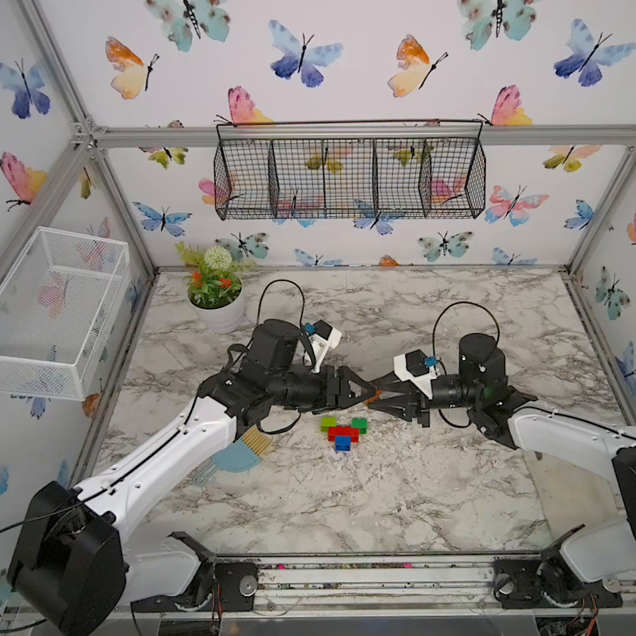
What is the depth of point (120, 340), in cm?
114.2
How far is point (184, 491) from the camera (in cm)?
86.1
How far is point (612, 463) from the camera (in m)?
0.47
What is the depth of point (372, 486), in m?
0.87
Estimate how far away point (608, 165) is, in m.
1.03
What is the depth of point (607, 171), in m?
1.04
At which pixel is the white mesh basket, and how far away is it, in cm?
(54, 312), 88.0 cm
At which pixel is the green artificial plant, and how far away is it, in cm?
(214, 280), 99.3 cm
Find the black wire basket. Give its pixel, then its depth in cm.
(361, 168), 99.1 cm
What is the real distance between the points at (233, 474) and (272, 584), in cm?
20.8
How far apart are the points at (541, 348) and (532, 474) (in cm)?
32.6
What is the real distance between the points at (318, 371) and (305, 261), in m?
0.61
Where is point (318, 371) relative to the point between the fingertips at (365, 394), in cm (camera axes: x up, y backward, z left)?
4.6, 4.7, 7.8
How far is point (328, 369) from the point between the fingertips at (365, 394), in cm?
11.1
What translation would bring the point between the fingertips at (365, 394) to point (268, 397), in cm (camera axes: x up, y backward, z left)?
2.3, 14.0, 14.1
